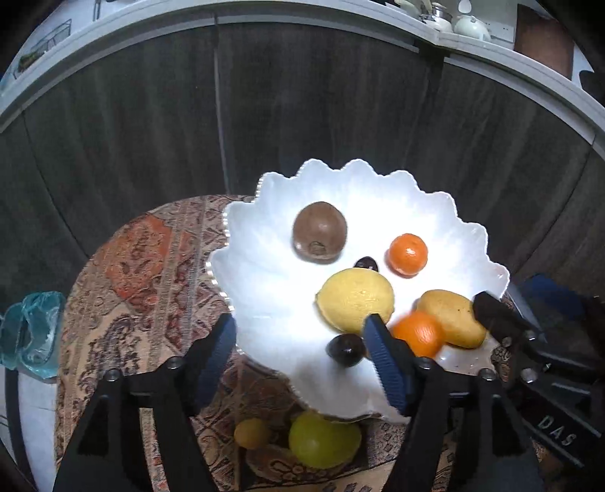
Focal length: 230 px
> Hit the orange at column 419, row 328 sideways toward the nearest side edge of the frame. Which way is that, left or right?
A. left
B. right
B.
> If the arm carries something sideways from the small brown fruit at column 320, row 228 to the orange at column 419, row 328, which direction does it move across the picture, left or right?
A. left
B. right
B.
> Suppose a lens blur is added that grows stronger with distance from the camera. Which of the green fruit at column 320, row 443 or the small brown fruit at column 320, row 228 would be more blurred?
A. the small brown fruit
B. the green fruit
A.
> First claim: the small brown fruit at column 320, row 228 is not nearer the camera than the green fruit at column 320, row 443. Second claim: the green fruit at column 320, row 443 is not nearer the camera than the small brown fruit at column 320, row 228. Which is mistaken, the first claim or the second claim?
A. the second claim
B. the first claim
A.
